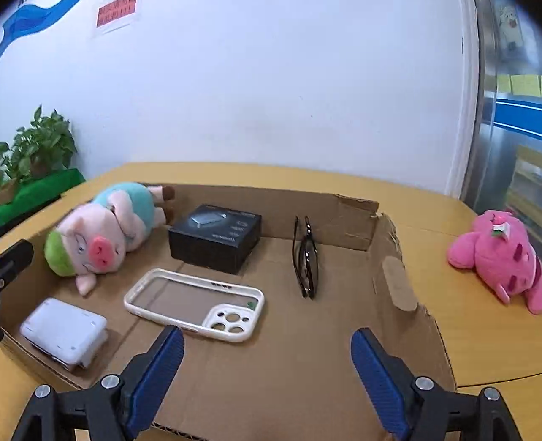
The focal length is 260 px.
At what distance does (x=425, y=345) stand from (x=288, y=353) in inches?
4.92

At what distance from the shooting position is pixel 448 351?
0.22m

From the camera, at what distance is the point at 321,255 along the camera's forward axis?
14.95 inches

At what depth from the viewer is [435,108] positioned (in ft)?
2.44

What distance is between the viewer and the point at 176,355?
0.303 ft

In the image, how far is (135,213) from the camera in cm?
31.9

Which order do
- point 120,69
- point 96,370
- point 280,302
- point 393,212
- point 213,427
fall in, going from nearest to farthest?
point 213,427
point 96,370
point 280,302
point 393,212
point 120,69

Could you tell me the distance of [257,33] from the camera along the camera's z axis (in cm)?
73.8

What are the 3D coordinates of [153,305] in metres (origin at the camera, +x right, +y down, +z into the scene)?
(-0.134, 0.093, 0.262)

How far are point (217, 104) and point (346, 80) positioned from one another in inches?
18.06

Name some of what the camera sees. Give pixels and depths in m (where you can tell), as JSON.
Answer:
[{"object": "low brown cardboard box", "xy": [400, 278], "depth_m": 0.223}, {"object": "round yellow wooden worktop", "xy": [489, 337]}]

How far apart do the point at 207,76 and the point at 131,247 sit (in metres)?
0.76

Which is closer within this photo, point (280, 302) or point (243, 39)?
point (280, 302)

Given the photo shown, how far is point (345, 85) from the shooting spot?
779mm

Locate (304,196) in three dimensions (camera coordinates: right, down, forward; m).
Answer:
(0.051, -0.038, 0.398)

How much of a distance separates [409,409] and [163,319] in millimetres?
245

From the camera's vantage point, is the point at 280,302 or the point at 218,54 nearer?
the point at 280,302

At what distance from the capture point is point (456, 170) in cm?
80.9
